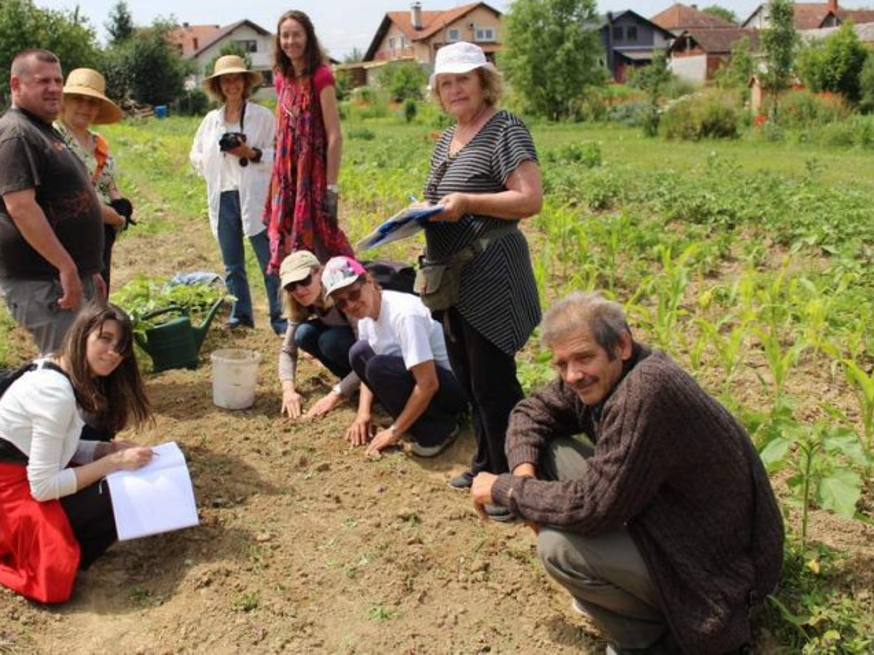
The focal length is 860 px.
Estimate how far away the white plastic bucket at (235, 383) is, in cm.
427.3
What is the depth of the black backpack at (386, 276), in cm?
418.8
